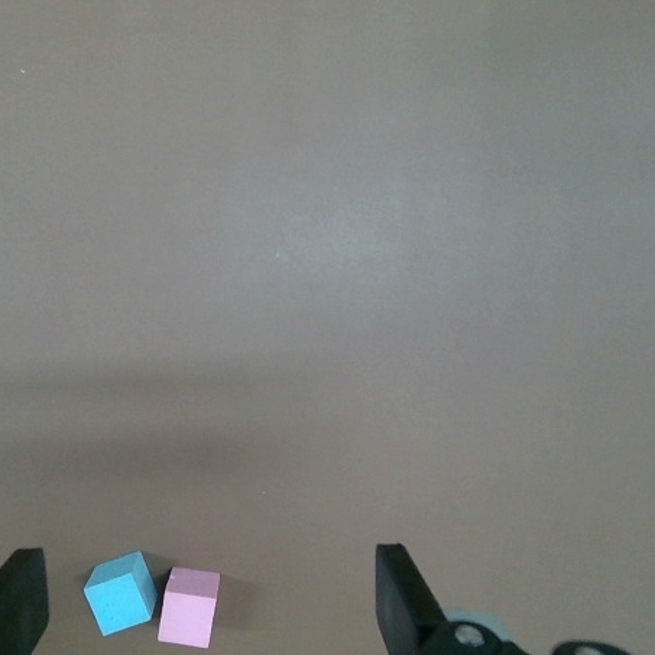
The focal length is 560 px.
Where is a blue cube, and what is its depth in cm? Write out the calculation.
Pixel: (119, 592)
Endpoints: (109, 560), (133, 626)
Span in pixels = √((133 − 109)² + (626 − 560)²) = 70 px
Actual span ≈ 8.1 cm
Depth = focal length × actual span / span in pixels = 560 × 8.1 / 70 = 64.8 cm
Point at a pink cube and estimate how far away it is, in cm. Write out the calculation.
Pixel: (190, 608)
Endpoints: (163, 603), (214, 611)
Span in pixels = √((214 − 163)² + (611 − 603)²) = 52 px
Actual span ≈ 5.9 cm
Depth = focal length × actual span / span in pixels = 560 × 5.9 / 52 = 63.5 cm
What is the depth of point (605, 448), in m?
0.654
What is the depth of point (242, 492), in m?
0.673
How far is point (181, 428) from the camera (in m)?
0.667
